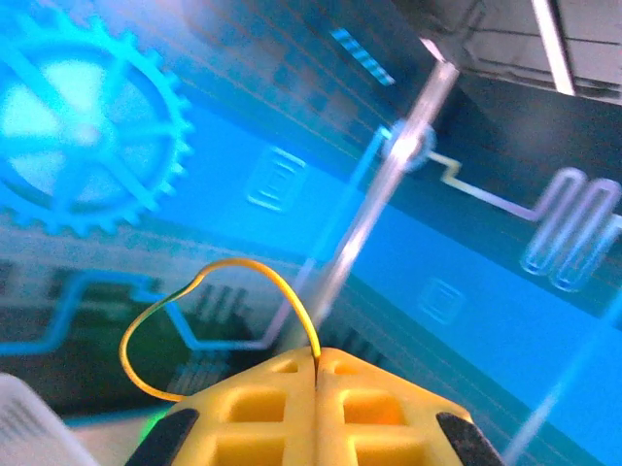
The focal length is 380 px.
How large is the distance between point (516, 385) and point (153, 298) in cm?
66.3

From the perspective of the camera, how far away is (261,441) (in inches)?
2.27

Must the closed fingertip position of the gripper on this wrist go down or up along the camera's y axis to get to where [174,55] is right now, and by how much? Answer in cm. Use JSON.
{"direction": "up", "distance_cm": 27.8}

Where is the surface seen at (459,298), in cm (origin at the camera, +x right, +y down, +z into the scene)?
(29.6, 13.2, 75.3)

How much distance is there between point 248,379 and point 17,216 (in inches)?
21.92

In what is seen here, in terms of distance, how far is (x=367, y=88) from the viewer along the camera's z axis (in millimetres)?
763

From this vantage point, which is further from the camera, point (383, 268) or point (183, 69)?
point (383, 268)

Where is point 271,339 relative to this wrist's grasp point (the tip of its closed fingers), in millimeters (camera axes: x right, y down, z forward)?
(-99, 233, 852)

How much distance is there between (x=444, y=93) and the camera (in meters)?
0.848

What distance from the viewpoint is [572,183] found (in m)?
0.660

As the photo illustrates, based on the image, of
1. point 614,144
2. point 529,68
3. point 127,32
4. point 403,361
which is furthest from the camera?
point 529,68

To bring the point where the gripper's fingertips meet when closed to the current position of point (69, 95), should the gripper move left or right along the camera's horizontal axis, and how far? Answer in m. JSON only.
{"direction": "left", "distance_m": 0.301}

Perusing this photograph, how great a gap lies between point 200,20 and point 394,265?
60.6cm

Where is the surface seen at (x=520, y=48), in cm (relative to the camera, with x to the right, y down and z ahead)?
(160.1, -141.1, 286.0)

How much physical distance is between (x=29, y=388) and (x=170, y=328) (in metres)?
0.233

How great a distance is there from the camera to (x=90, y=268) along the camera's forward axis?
0.580 metres

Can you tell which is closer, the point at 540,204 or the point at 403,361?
the point at 540,204

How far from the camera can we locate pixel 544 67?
2.750 metres

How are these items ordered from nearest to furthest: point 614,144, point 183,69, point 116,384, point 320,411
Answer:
1. point 320,411
2. point 183,69
3. point 614,144
4. point 116,384

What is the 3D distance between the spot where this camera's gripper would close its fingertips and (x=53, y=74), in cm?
51.8

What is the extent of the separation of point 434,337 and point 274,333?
387 mm

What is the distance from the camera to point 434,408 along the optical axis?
6.4 centimetres

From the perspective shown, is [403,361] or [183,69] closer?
[183,69]

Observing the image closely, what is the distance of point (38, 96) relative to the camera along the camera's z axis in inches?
17.56

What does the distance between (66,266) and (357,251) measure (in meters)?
0.602

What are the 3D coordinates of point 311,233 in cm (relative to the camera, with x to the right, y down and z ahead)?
(0.1, 0.2, 85.6)

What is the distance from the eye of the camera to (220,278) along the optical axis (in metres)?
0.753
